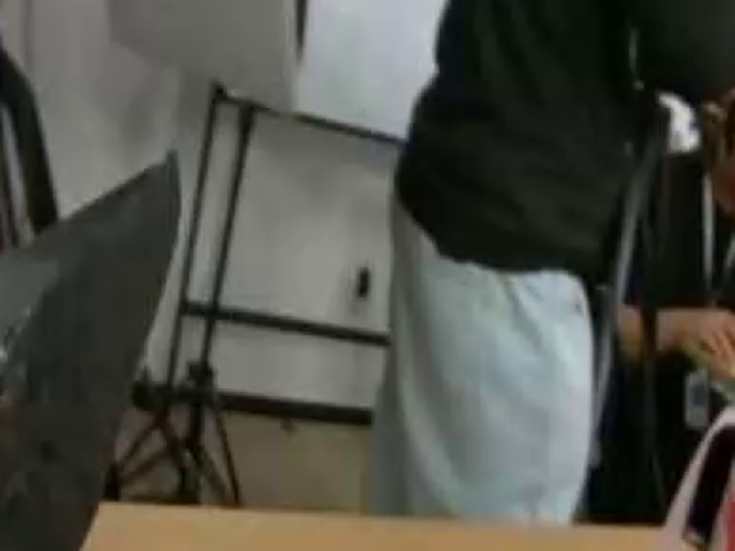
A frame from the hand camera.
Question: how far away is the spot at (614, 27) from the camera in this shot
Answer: Maybe 1285 mm.

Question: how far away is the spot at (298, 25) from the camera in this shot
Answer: Maybe 1824 mm.

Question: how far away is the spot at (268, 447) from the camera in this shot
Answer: Maybe 2917 mm.

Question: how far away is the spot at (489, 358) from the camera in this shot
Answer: Maybe 1311 mm.

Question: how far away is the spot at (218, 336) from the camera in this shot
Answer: Maybe 2967 mm.

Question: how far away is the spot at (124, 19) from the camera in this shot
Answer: Maybe 2001 mm.

